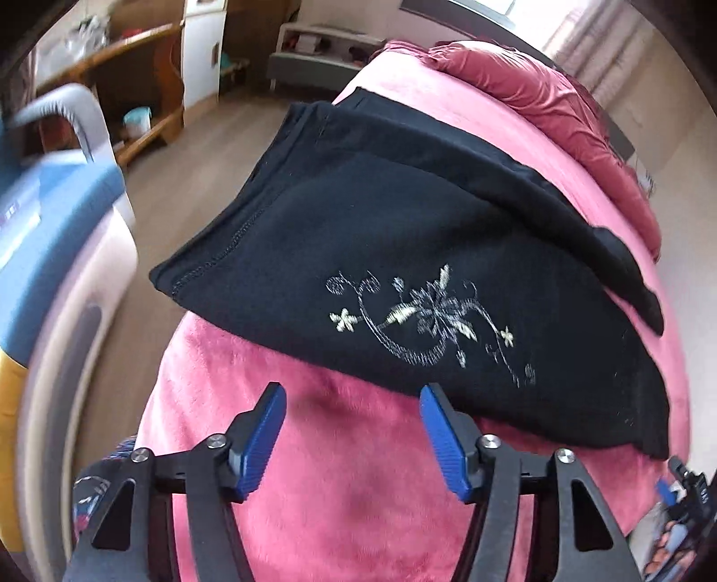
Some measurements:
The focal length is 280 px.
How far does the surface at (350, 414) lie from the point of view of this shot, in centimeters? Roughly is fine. 13 centimeters.
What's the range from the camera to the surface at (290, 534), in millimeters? 96 millimeters.
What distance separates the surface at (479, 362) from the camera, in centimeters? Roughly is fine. 15 centimeters.
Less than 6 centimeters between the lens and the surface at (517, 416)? No.
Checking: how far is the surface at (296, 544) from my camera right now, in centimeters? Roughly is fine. 9 centimeters.
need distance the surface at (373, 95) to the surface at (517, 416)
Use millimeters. 402 millimeters.
